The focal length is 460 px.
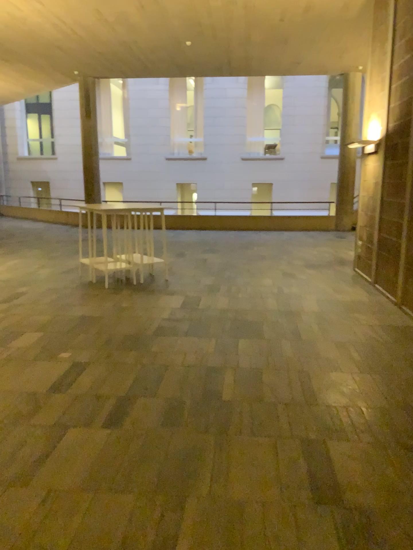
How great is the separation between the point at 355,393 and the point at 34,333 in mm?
3120

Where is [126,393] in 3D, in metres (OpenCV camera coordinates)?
(-0.59, 0.92, 3.42)

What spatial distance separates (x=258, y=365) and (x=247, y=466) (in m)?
1.42

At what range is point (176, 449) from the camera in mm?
2719

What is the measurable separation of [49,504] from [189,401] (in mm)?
1243

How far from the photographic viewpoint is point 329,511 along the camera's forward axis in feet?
7.27

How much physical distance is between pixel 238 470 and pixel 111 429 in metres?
0.88

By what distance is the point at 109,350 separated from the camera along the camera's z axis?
427cm

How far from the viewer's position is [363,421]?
3057 mm

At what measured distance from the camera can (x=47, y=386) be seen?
3518mm

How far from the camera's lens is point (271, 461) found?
2.61 metres

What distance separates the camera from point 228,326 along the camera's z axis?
497cm

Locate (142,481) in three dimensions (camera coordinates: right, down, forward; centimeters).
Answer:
(-34, 112, 243)

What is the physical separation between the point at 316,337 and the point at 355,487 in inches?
91.3

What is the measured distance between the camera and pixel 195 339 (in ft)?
15.0

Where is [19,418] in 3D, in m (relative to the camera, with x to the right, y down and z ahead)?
(-1.24, 1.00, 3.06)

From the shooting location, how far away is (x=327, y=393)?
344 centimetres
